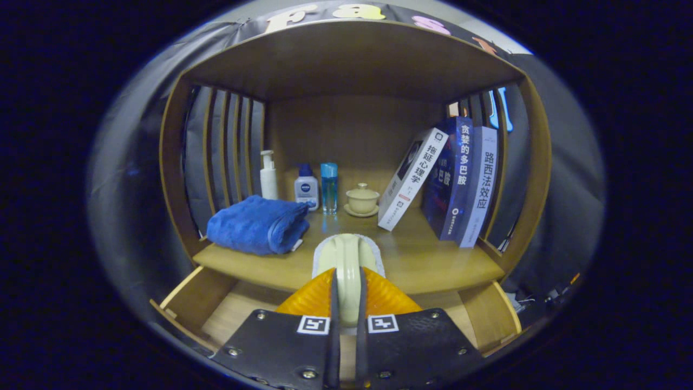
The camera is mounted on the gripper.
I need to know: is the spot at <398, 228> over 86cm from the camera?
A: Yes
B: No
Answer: B
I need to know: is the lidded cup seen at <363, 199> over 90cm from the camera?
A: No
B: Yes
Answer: A
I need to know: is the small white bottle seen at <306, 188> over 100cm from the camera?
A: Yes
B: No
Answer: B
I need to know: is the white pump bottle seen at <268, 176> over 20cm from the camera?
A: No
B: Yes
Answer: B
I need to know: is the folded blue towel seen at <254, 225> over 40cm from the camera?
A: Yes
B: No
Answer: B
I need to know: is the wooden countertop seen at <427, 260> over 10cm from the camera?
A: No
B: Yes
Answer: B
